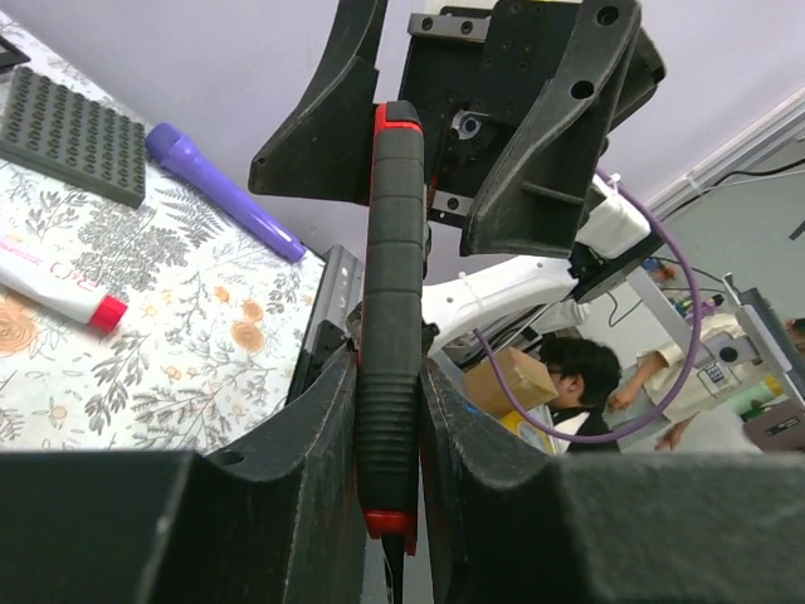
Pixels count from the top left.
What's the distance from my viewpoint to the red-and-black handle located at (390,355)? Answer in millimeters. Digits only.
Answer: 128
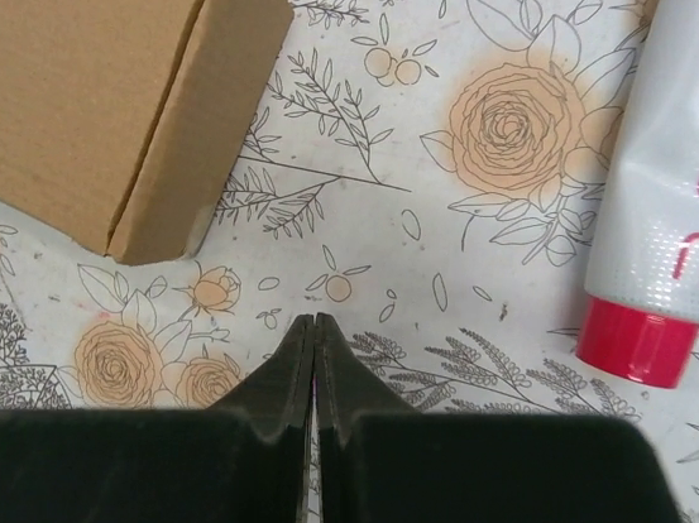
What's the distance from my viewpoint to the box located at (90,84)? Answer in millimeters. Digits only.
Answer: 131
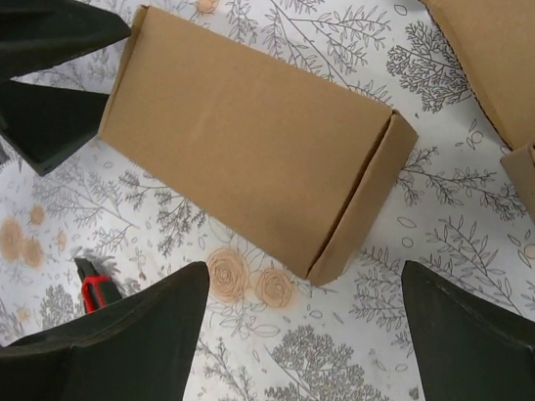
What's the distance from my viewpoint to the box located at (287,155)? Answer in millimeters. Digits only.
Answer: 192
